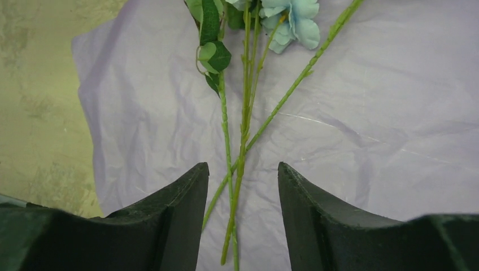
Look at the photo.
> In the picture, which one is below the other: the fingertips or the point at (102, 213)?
The point at (102, 213) appears below the fingertips in the picture.
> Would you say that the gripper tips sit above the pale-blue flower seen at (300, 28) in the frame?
No.
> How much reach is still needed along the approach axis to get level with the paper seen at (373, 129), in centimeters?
The forward offset of the paper from the gripper's fingertips along the tool axis is 9.6 cm.
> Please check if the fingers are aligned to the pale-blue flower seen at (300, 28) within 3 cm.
No
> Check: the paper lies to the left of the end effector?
No
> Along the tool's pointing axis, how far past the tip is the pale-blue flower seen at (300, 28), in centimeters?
The approach-axis offset between the TCP and the pale-blue flower seen at (300, 28) is 17.1 cm.
